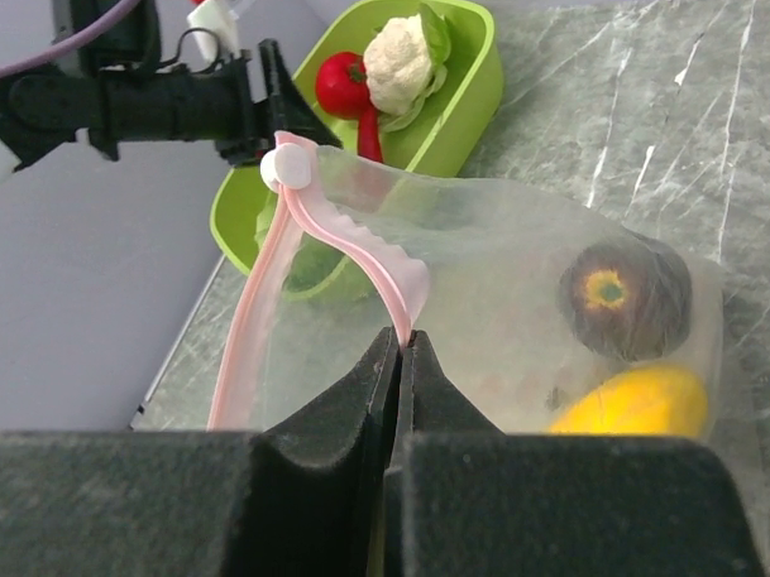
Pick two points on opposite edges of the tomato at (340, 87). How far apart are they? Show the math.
Actual span ~ 7.8 cm
Edge pixels: (334, 54), (347, 119)
Apparent span = sqrt((347 - 334)**2 + (119 - 54)**2) = 66 px
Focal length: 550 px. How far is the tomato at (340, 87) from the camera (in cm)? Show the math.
Depth = focal length * actual span / apparent span = 550 * 7.8 / 66 = 65.0 cm
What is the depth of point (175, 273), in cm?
76.8
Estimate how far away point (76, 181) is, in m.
0.657
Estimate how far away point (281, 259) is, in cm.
18.9
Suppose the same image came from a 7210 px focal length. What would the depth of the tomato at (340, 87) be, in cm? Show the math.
Depth = focal length * actual span / apparent span = 7210 * 7.8 / 66 = 852.1 cm
